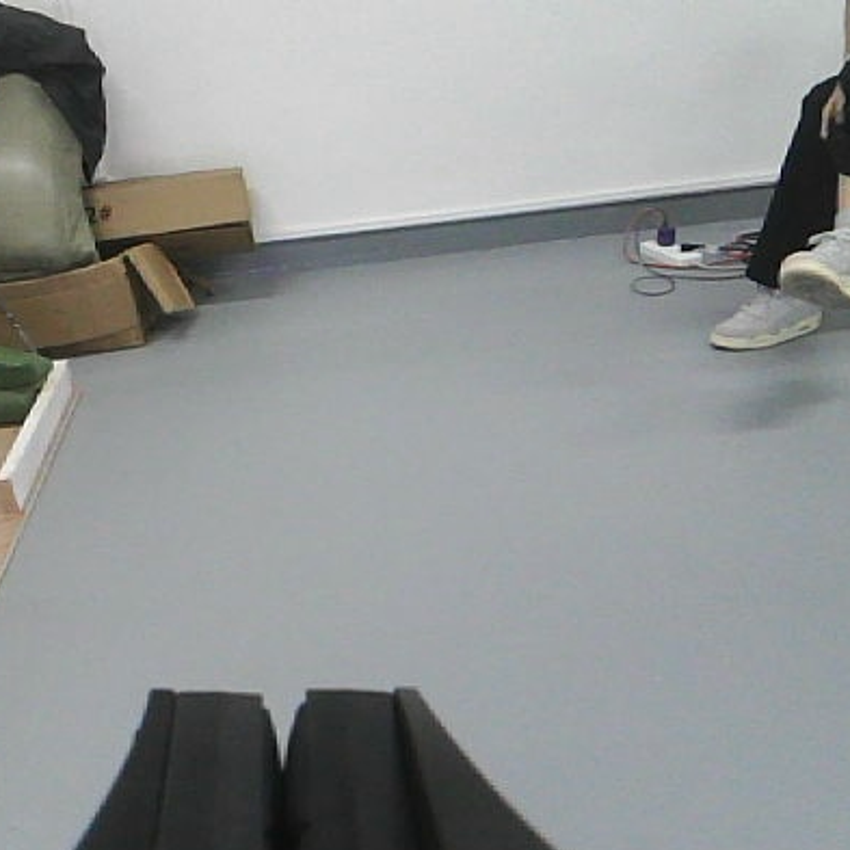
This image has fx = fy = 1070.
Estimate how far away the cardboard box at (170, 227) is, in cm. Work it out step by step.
Actual size ≈ 23.6 cm
Endpoints: (164, 175), (174, 259)
Size in the image = √((174 − 164)² + (259 − 175)²) = 85 px
Depth = focal length × actual size / size in the image = 1070 × 23.6 / 85 = 297.1 cm
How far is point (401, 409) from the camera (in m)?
2.412
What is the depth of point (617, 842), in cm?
125.2
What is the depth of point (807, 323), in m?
2.528
